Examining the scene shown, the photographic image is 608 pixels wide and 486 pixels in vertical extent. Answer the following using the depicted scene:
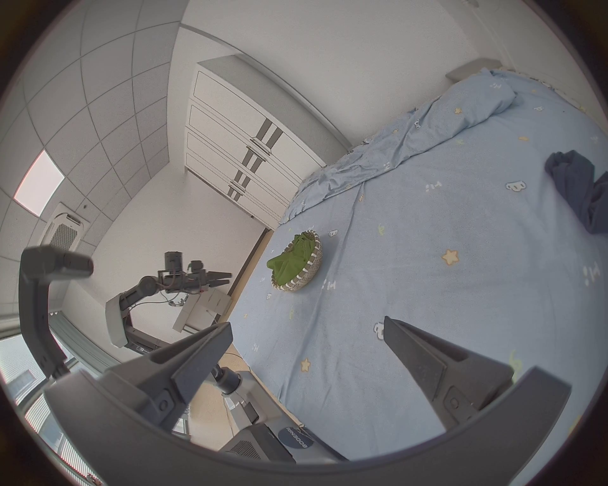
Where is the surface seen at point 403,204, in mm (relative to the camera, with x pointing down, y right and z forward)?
(-116, 304, 444)

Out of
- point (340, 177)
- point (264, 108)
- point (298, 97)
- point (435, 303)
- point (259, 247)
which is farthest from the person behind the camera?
point (259, 247)

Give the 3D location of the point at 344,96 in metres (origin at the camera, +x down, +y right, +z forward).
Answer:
(-1.340, 0.373, 1.160)

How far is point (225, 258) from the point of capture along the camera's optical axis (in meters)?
3.180

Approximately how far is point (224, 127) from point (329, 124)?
3.397 feet

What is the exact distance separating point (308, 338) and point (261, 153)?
160.9 centimetres

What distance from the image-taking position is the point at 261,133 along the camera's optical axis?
50.14 inches

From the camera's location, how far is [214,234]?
10.314 ft

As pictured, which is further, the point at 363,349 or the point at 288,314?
the point at 288,314

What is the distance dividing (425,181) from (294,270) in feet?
1.703

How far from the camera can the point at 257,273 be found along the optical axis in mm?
1117

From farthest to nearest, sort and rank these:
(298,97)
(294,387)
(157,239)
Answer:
1. (157,239)
2. (298,97)
3. (294,387)

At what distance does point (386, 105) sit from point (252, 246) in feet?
10.849

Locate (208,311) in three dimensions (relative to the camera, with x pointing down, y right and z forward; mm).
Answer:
(1344, -1886, 2843)

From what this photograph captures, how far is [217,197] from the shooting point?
10.792 ft

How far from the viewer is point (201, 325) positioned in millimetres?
2708

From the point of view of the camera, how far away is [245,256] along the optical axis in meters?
3.398

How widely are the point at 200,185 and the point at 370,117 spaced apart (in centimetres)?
344.6

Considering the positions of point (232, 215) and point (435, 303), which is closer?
point (435, 303)

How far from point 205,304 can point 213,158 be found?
2583 millimetres

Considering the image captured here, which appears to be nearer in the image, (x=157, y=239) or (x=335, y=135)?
(x=335, y=135)

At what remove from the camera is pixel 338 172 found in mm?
873

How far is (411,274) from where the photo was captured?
31.6 centimetres
